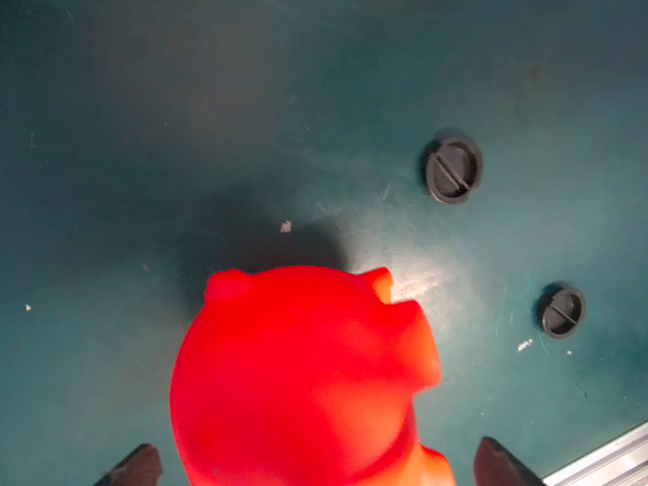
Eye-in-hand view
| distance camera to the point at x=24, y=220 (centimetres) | 14 |
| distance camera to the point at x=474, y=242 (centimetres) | 20 |
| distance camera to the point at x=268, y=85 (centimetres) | 16 |
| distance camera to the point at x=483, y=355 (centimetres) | 22 |
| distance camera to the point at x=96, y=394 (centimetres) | 17 |
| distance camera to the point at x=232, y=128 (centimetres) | 16 |
